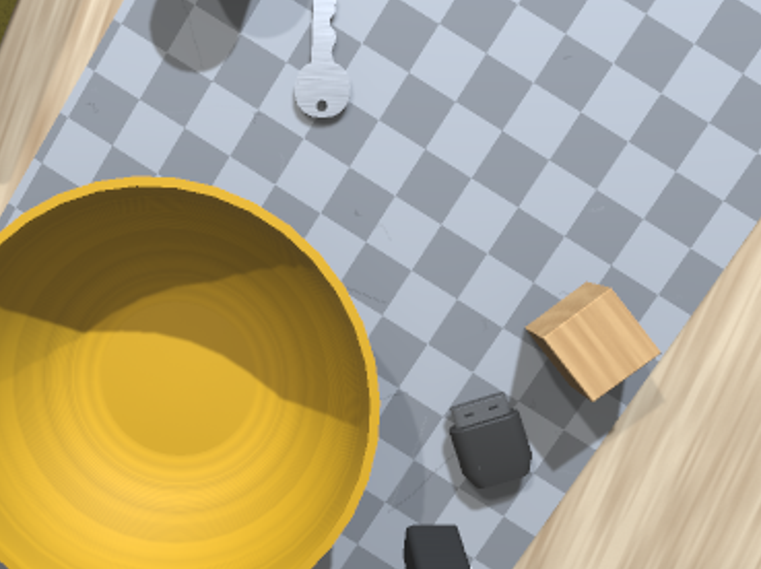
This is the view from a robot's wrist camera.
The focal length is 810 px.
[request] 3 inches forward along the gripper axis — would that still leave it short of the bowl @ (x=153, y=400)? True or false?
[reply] True
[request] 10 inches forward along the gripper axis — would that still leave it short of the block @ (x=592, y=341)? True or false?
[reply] False
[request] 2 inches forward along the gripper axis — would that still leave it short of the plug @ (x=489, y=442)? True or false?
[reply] True
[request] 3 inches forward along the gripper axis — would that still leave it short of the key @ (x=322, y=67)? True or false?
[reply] True
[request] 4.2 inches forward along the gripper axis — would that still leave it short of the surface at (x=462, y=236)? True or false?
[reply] True
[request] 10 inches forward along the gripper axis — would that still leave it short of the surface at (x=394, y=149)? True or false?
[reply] False
